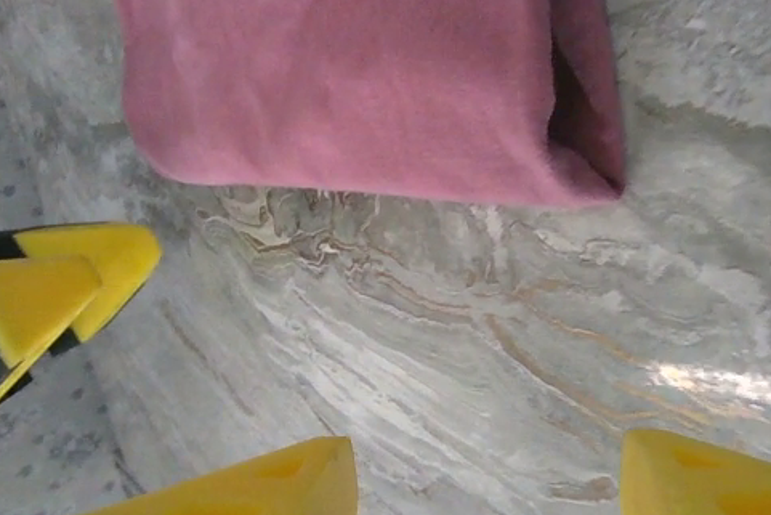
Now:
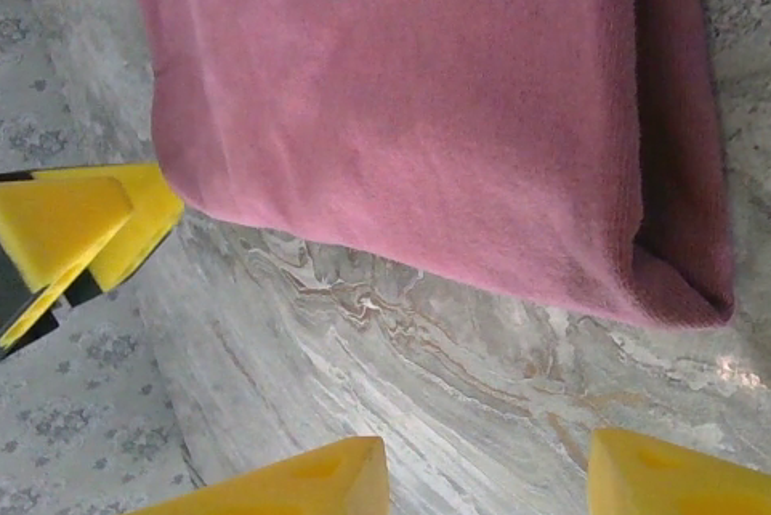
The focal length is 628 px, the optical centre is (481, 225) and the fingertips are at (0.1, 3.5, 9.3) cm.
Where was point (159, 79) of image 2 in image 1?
[128, 53]
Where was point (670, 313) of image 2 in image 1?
[578, 189]
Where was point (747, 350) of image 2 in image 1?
[636, 223]
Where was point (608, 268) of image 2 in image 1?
[531, 149]
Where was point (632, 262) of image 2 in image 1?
[547, 142]
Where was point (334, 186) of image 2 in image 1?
[304, 125]
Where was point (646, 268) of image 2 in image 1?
[561, 157]
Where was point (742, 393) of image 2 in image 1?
[634, 260]
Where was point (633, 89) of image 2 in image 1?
[547, 7]
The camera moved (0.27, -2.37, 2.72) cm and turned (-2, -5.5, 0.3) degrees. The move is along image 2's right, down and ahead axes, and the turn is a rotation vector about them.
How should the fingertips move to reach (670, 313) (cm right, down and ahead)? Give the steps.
Match in image 1: (578, 189)
Lens distortion: small
With the camera's turn undone = (578, 189) rotated by (2, 5.5, -0.3) degrees = (641, 165)
Parallax in y = 165 - 313 = -148 px
Pixels from centre = 165 - 225 = -60 px
Depth = (focal length · move down - pixels from centre · move ahead) / parallax = (628 · (-2.37) - (-60) · 2.72) / (-148) = (-1488.36 - (-163.2)) / (-148) = -1325.16 / (-148) = 9.0 cm
Right of the camera = (x - centre x) · depth / focal length = (670 - 481) · 9.0 / 628 = 2.7 cm
Down from the camera = (y - centre y) · depth / focal length = (313 - 225) · 9.0 / 628 = 1.3 cm
Offset = (right, down, depth) - fingertips = (2.7, 1.3, 9.0) - (0.1, 3.5, 9.3) = (2.6, -2.2, -0.3) cm
Is that point where the fingertips would close? no
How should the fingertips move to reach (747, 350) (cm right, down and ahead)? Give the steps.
Match in image 1: (636, 223)
Lens distortion: small
With the camera's turn undone = (636, 223) rotated by (2, 5.5, -0.3) degrees = (702, 200)
Parallax in y = 200 - 350 = -150 px
Pixels from centre = 200 - 225 = -25 px
Depth = (focal length · move down - pixels from centre · move ahead) / parallax = (628 · (-2.37) - (-25) · 2.72) / (-150) = (-1488.36 - (-68)) / (-150) = -1420.36 / (-150) = 9.5 cm
Right of the camera = (x - centre x) · depth / focal length = (747 - 481) · 9.5 / 628 = 4.0 cm
Down from the camera = (y - centre y) · depth / focal length = (350 - 225) · 9.5 / 628 = 1.9 cm
Offset = (right, down, depth) - fingertips = (4.0, 1.9, 9.5) - (0.1, 3.5, 9.3) = (3.9, -1.6, 0.2) cm
Is that point where the fingertips would close? maybe
